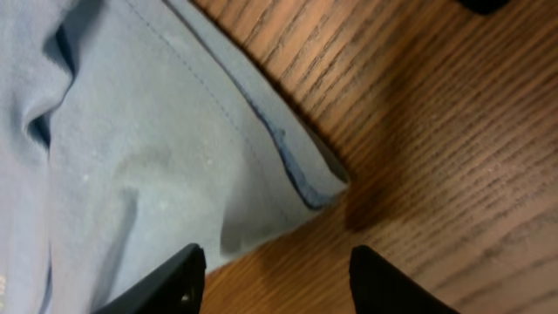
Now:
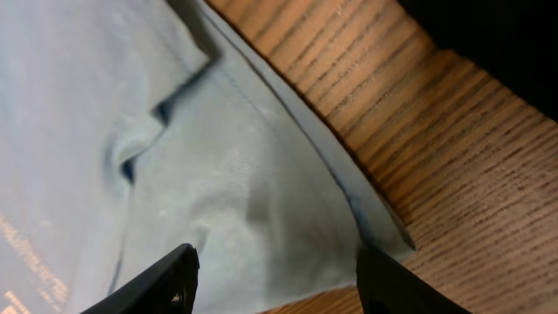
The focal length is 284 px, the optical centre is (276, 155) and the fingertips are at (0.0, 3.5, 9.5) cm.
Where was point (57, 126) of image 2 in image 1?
out of view
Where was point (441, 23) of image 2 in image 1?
out of view
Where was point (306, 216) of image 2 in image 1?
[232, 160]
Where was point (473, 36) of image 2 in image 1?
out of view
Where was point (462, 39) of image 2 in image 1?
out of view
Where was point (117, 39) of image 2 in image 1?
out of view
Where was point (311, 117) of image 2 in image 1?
[223, 40]
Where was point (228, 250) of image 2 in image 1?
[162, 212]
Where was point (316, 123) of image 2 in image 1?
[228, 47]
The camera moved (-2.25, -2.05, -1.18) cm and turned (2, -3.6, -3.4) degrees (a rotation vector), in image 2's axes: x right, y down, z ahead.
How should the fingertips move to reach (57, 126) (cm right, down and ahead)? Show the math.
Same point in image 1: out of view, so can't triangulate
Estimated depth ≈ 16.5 cm
Right of the camera ≈ -12.9 cm
Down from the camera ≈ -1.8 cm
Offset = (right, down, depth) - fingertips = (-12.9, -1.8, 16.5) - (0.0, 3.5, 9.5) = (-12.9, -5.3, 7.0) cm
Is that point where the fingertips would close? no
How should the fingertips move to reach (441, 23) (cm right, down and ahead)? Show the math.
Same point in image 1: out of view, so can't triangulate
Estimated depth ≈ 7.8 cm
Right of the camera = (x - centre x) · depth / focal length = (441 - 276) · 7.8 / 284 = 4.5 cm
Down from the camera = (y - centre y) · depth / focal length = (23 - 155) · 7.8 / 284 = -3.6 cm
Offset = (right, down, depth) - fingertips = (4.5, -3.6, 7.8) - (0.0, 3.5, 9.5) = (4.5, -7.1, -1.7) cm
Is that point where the fingertips would close? no
